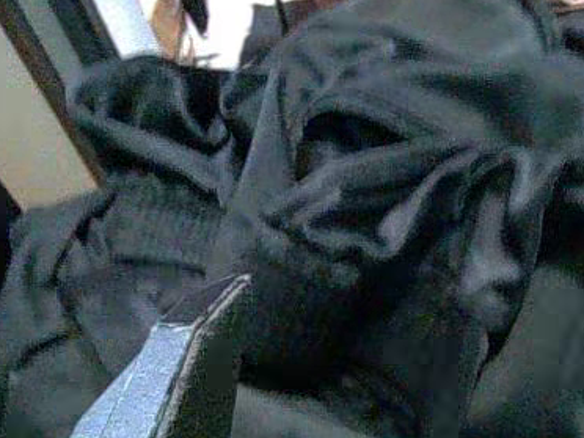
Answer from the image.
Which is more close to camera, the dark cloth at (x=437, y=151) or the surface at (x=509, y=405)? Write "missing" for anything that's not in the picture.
surface at (x=509, y=405)
